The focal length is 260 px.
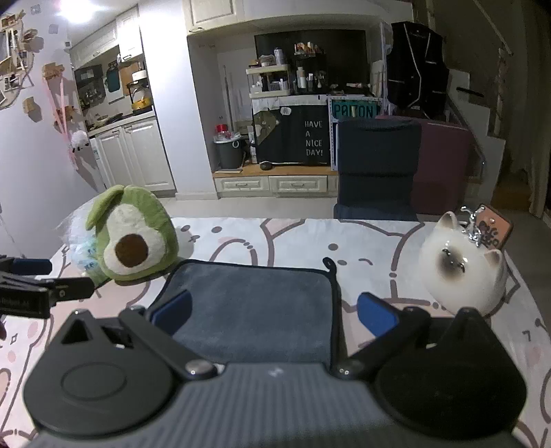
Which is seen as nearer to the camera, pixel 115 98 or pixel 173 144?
pixel 173 144

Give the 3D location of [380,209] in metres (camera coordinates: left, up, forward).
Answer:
(-0.499, 0.115, 1.139)

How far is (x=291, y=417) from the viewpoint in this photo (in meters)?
0.041

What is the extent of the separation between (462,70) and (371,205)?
4.689 ft

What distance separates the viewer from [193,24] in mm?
1382

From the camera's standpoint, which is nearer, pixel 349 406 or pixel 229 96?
pixel 349 406

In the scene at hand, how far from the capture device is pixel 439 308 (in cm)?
33.8

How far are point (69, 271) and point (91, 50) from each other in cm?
262.3

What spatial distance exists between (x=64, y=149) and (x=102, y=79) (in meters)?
2.341

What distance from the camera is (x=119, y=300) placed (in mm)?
421

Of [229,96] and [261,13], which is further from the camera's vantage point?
[229,96]

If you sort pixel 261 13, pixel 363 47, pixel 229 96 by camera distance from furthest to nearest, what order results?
pixel 229 96
pixel 363 47
pixel 261 13

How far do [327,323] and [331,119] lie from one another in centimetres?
176.5

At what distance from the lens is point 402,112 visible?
1529 mm

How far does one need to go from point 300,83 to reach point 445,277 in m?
1.851

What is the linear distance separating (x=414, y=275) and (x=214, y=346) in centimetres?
34.9

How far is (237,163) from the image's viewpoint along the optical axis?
2.196 metres

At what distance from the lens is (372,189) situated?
1129 millimetres

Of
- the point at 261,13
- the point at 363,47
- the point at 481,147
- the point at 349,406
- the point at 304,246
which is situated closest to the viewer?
the point at 349,406

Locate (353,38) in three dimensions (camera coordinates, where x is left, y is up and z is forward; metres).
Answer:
(-0.664, 1.650, 1.619)

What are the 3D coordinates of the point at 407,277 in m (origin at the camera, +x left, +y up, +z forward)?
(-0.232, -0.076, 0.401)

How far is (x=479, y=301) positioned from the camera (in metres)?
0.276

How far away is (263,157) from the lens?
2127 mm
